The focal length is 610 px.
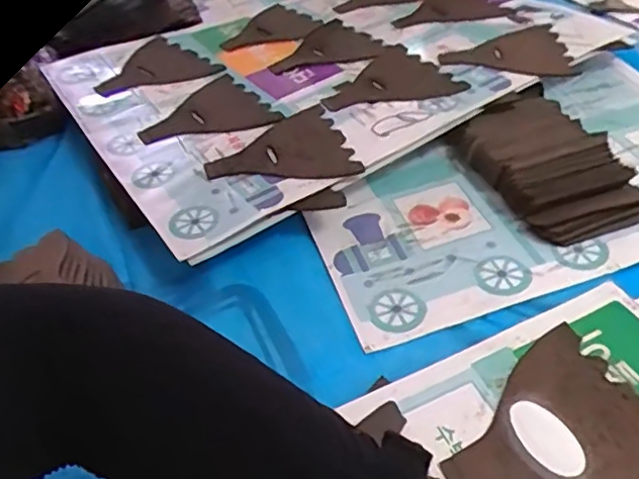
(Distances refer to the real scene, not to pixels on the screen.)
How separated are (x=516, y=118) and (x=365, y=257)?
19.5cm

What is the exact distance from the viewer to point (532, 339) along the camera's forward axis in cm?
40.7

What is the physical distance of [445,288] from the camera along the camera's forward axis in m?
0.452

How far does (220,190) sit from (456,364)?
0.237 metres

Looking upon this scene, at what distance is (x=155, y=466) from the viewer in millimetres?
249

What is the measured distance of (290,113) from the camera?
23.35 inches

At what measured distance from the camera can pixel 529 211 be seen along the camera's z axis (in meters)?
0.481

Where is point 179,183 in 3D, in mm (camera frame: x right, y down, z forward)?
(-122, -49, 530)

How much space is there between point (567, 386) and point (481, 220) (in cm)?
15.7

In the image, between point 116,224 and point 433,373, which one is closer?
point 433,373

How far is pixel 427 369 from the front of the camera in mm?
399

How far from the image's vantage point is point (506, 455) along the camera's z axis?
354 mm

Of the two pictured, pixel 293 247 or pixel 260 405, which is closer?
pixel 260 405

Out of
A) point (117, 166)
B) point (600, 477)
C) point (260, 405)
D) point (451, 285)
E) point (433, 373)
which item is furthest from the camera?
point (117, 166)

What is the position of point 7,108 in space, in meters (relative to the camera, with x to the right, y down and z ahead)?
(-0.338, -0.142, 0.659)

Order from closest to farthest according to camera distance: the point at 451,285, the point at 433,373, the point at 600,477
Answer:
the point at 600,477 < the point at 433,373 < the point at 451,285

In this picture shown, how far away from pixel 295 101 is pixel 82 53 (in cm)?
33.6

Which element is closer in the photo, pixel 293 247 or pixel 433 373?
pixel 433 373

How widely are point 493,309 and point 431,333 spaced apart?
5.0cm

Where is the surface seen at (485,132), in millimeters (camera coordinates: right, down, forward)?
(147, -94, 537)

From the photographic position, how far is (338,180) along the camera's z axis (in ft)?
1.648

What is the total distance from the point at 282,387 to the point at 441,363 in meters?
0.172

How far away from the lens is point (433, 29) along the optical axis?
69.2 centimetres
